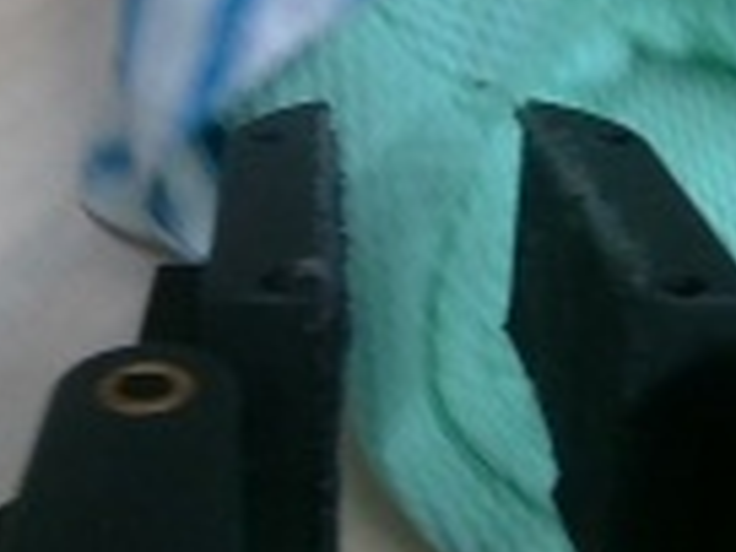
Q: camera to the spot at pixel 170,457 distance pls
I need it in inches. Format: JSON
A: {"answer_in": 2.6}
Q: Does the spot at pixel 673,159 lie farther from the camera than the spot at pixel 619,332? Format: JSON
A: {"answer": true}
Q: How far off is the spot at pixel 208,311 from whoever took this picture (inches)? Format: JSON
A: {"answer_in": 3.0}
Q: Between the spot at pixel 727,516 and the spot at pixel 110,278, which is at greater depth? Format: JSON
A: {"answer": "spot at pixel 110,278"}
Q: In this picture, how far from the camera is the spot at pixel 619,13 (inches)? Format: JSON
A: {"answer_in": 5.1}
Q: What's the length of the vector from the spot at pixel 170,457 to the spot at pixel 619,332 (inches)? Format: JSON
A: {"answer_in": 1.2}
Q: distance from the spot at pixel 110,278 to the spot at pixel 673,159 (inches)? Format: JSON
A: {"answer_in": 2.7}
